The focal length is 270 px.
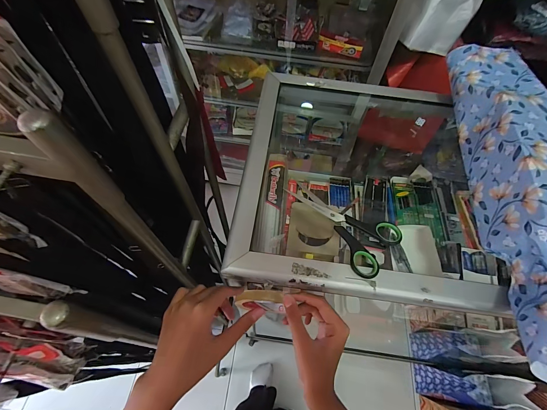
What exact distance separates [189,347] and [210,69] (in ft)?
3.976

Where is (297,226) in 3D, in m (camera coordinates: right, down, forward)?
(0.049, 0.044, 0.557)

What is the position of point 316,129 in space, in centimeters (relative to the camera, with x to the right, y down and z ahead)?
(21.3, -37.6, 134.3)

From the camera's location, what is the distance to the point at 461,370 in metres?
0.983

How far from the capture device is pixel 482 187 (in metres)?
0.360

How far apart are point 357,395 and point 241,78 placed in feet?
6.372

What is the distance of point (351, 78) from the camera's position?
3.728 feet

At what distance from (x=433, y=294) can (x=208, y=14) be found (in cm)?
116.3

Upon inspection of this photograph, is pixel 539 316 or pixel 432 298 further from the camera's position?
pixel 432 298

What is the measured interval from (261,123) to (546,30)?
3.067ft

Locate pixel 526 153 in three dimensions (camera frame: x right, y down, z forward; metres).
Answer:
(0.289, -0.059, 0.307)

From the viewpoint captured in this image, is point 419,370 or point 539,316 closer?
point 539,316

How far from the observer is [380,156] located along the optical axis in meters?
1.210

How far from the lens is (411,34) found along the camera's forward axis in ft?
2.575

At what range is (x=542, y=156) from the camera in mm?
303

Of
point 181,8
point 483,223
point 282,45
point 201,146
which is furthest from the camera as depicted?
point 181,8

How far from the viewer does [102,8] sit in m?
0.207

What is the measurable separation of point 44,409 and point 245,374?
795 mm

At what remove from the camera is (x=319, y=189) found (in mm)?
628

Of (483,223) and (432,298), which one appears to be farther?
(483,223)

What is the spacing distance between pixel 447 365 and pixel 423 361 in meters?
0.121

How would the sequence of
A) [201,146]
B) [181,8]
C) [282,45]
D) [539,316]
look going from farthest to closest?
[181,8] > [282,45] > [201,146] > [539,316]

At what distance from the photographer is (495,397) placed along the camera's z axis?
0.995 meters
